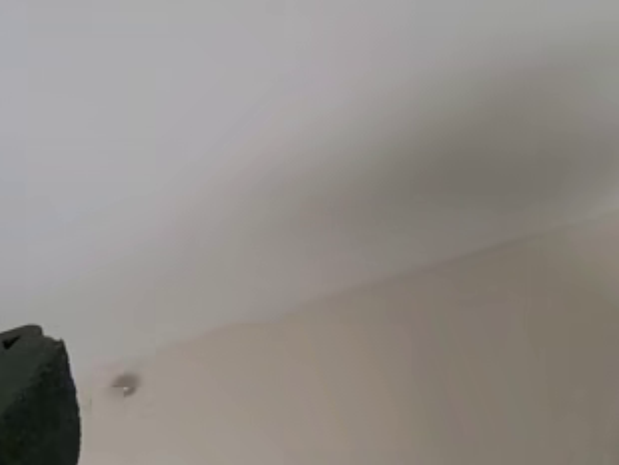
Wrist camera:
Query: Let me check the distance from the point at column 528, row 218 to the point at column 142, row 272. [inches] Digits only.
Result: 10.6
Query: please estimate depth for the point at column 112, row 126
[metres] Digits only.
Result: 0.358
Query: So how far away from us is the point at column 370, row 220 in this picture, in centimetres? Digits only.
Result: 48.1
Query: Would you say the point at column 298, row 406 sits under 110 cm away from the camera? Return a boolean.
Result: True
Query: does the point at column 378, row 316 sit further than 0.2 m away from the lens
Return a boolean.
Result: True
